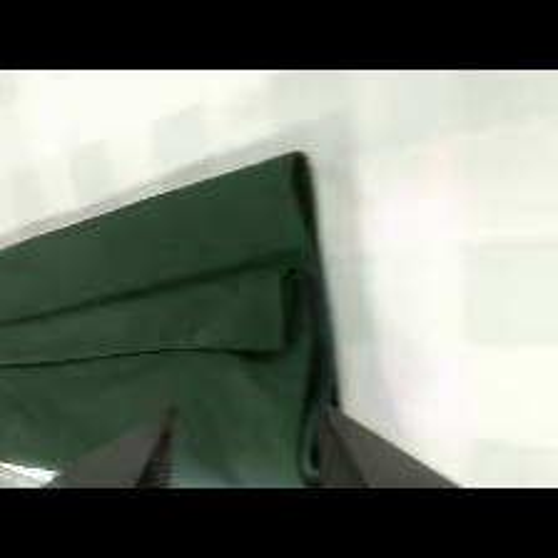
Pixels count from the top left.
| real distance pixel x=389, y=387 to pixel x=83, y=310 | 21.9 cm |
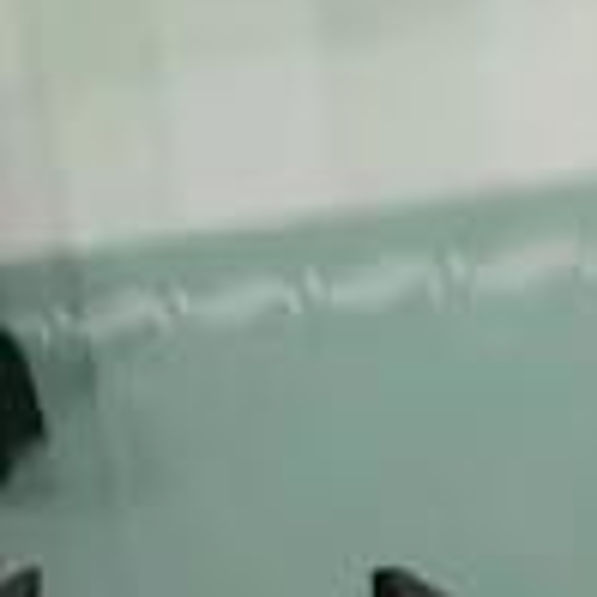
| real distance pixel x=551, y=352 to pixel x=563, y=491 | 3.2 cm |
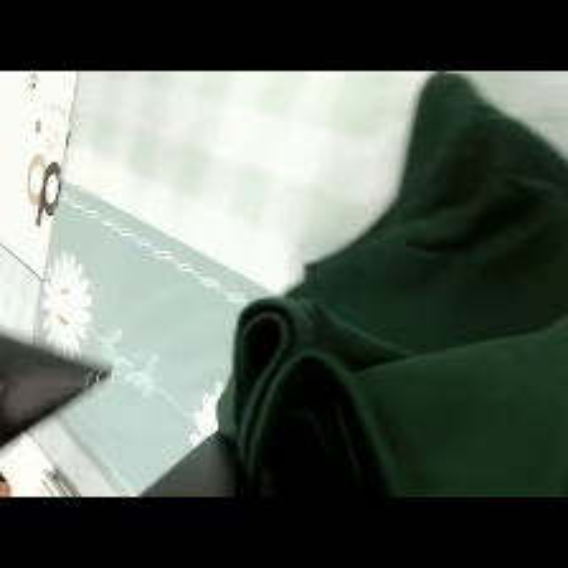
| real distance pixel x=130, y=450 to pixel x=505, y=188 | 42.8 cm |
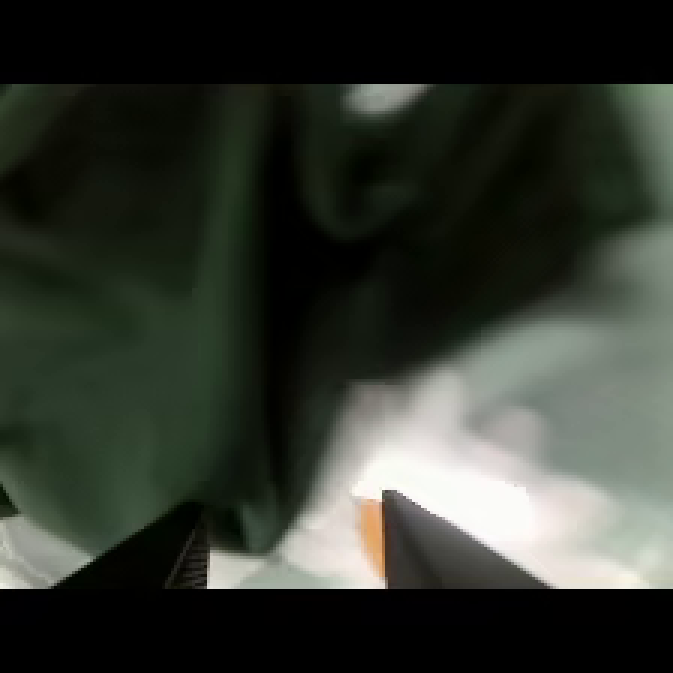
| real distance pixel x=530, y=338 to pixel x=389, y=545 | 7.1 cm |
